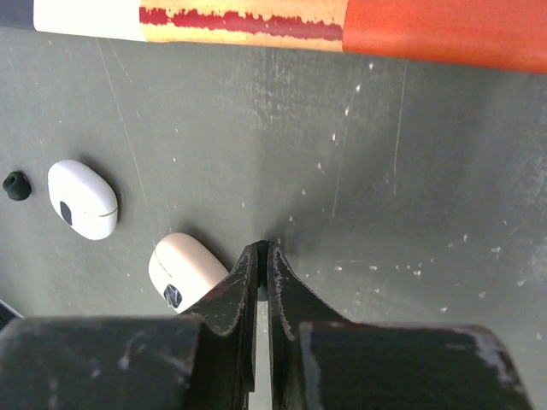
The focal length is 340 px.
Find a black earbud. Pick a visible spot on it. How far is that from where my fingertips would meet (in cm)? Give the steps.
Where the fingertips would meet: pixel (264, 253), depth ≈ 14.9 cm
Black earbud: pixel (18, 188), depth ≈ 27.7 cm
Ahead = object depth − fingertip depth = 27.7 − 14.9 = 12.8 cm
Right of the fingertips ≈ -21.0 cm
Down from the fingertips ≈ -3.6 cm
Distance = √(ahead² + right² + down²) = √(12.8² + (-21.0)² + (-3.6)²) = 24.9 cm
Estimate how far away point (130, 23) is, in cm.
14.5
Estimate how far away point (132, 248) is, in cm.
23.5
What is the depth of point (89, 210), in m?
0.205
